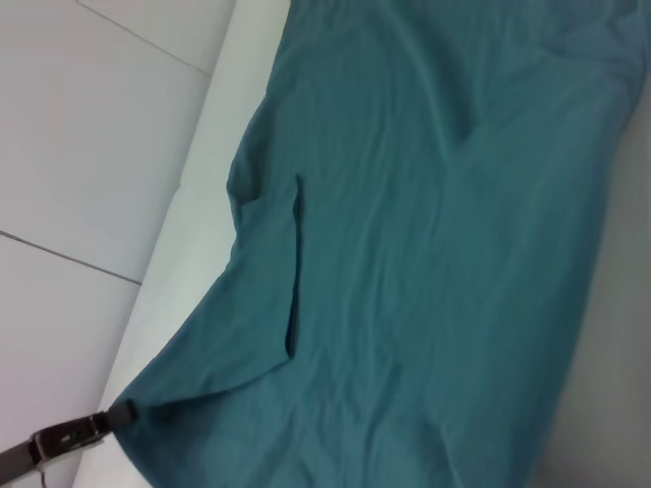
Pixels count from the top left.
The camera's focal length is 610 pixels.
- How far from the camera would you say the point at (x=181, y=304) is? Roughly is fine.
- about 74cm
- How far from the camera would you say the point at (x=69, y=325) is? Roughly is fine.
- about 89cm
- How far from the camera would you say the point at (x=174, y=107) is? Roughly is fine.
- about 103cm
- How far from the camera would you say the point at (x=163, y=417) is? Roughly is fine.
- about 55cm
